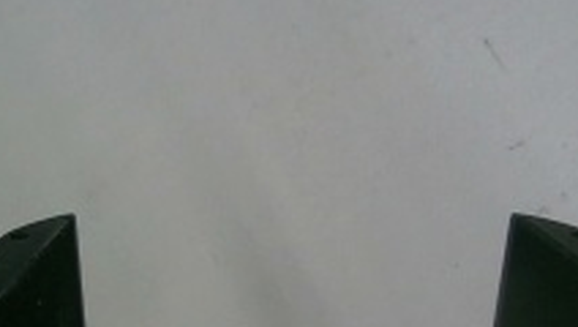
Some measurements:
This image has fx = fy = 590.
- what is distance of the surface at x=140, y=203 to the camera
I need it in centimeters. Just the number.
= 23.3
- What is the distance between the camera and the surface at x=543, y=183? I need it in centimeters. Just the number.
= 23.9
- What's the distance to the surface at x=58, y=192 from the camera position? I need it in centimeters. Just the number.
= 23.4
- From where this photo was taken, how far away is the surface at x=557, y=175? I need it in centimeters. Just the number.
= 24.0
